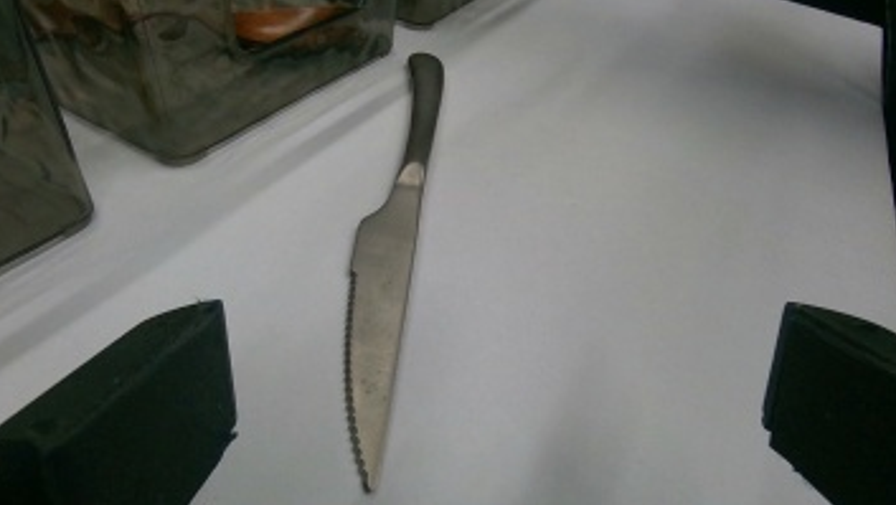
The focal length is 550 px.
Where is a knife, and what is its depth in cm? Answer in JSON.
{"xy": [382, 310], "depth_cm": 17.1}
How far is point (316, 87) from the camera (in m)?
0.254
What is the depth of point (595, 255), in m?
0.208
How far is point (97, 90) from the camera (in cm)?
19.9
